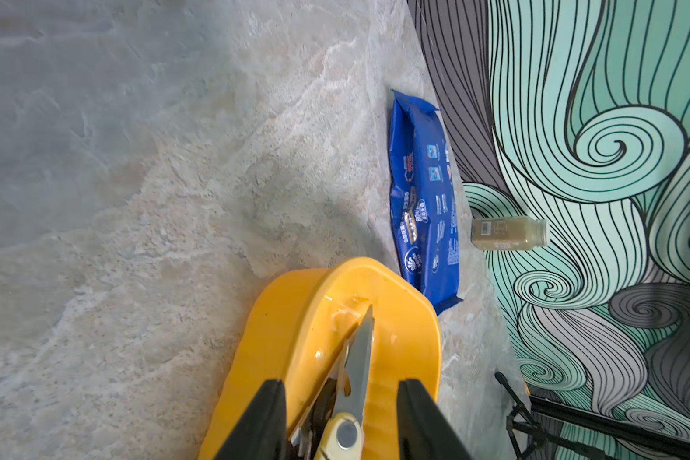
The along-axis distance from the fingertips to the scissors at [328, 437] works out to 53 millimetres.
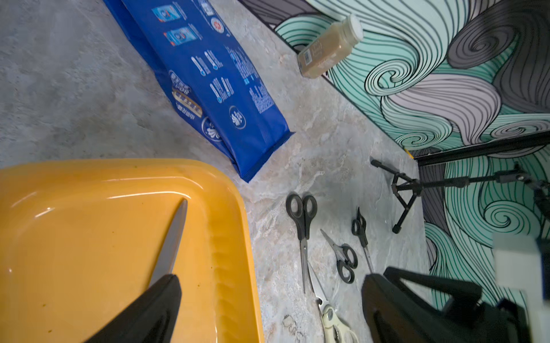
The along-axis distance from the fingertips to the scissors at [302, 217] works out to 178 millimetres.
